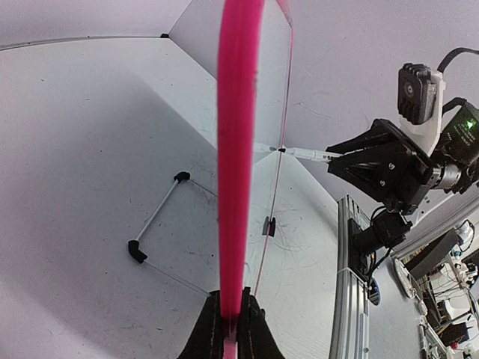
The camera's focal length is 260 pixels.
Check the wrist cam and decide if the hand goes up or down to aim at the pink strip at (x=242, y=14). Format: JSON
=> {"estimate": "up"}
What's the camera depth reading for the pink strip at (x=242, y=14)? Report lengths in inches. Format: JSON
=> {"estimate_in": 1.4}
